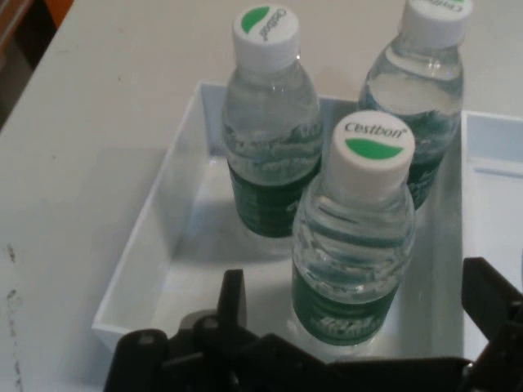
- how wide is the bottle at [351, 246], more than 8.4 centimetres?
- no
